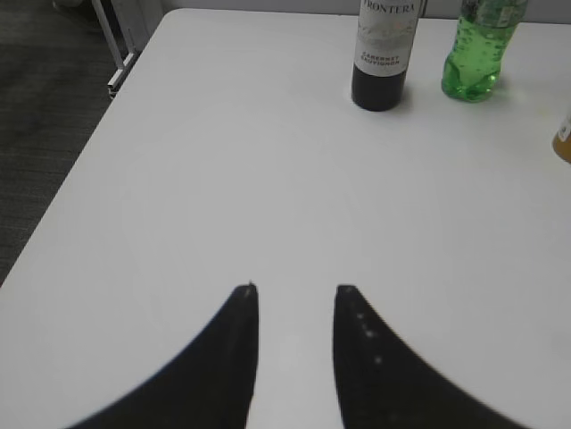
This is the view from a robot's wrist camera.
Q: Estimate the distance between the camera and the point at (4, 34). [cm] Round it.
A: 216 cm
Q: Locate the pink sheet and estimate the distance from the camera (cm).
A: not found
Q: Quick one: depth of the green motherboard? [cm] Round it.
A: can't see any green motherboard
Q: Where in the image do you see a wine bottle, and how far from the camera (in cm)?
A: (384, 54), 45 cm
